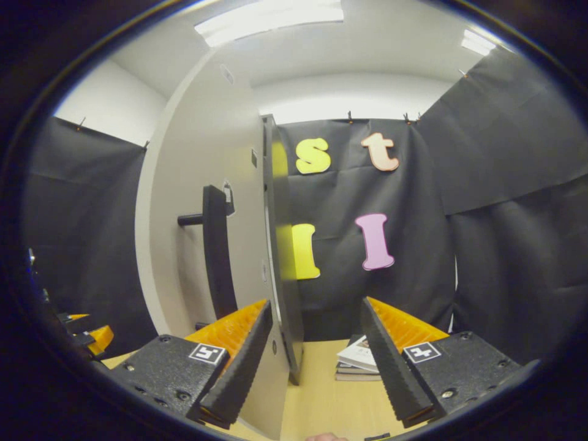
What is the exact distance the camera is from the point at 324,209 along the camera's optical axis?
1.000 meters

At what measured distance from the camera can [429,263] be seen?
78.6cm

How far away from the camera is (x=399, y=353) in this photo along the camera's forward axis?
6.4cm

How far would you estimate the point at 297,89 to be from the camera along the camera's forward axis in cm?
126.5

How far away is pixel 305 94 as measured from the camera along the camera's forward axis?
1228 mm

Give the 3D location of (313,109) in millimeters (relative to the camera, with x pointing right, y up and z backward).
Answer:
(117, 877, -1163)

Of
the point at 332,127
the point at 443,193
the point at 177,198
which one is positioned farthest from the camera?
the point at 332,127

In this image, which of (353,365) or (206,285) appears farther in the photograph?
(353,365)

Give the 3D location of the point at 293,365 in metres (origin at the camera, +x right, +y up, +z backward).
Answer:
(-0.016, -0.456, -0.406)

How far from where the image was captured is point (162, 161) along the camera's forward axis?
0.120 m

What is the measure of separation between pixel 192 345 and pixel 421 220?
3.346ft

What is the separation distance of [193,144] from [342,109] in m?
1.281

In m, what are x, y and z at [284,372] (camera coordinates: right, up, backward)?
(-0.038, -0.428, -0.351)

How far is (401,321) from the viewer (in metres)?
0.093

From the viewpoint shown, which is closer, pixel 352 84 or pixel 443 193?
pixel 443 193

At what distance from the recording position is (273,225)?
0.457 m

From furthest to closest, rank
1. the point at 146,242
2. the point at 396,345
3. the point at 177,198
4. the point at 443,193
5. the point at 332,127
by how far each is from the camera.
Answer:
the point at 332,127 > the point at 443,193 > the point at 177,198 > the point at 146,242 > the point at 396,345

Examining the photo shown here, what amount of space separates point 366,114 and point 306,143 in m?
0.469

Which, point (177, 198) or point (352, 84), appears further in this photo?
point (352, 84)

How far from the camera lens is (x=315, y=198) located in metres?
1.019

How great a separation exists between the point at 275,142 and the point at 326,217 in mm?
548

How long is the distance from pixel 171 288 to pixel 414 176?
3.587ft

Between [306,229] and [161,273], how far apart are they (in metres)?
0.899
